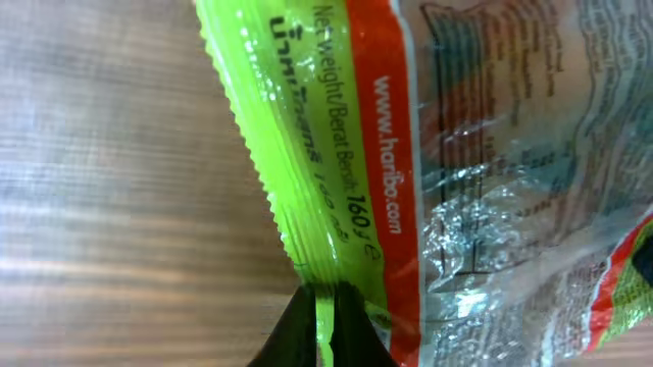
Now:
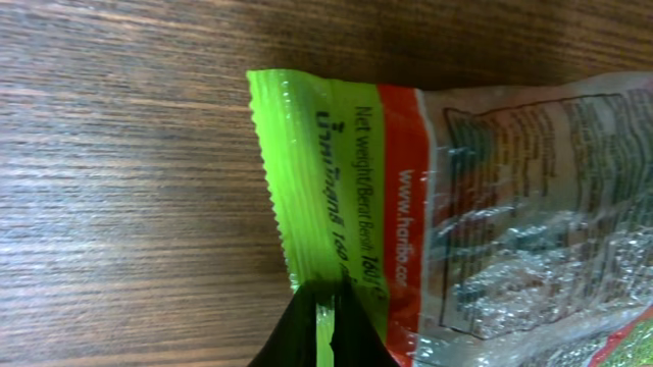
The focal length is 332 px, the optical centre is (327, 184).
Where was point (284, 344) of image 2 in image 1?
on the gripper
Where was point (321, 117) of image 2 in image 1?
moved
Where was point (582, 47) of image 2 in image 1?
out of view
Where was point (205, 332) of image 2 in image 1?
[171, 192]
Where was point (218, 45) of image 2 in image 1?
out of view
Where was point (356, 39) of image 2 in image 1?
out of view
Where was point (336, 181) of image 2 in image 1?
moved
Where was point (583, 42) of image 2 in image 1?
out of view
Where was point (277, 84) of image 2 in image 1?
out of view
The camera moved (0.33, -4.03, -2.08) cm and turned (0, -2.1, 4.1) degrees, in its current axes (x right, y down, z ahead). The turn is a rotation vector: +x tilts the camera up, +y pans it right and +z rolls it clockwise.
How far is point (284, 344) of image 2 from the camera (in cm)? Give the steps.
Match in image 1: it moves with the camera, so can't triangulate
Depth by eye ~ 6.2 cm
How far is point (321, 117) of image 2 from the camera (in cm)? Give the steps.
Match in image 1: it moved, so can't triangulate
Depth by eye ~ 6.7 cm
